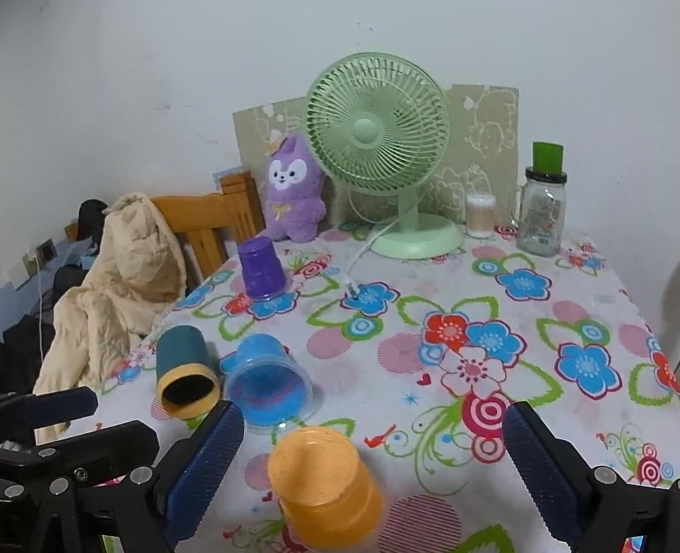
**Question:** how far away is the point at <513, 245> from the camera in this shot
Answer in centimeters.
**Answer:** 52.6

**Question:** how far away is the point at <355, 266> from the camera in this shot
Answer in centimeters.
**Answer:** 53.0

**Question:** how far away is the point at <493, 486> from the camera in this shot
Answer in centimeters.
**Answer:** 18.9

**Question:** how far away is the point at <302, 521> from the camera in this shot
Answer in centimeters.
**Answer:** 15.1

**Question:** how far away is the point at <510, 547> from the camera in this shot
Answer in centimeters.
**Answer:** 14.2

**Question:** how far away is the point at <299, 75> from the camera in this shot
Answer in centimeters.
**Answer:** 59.0

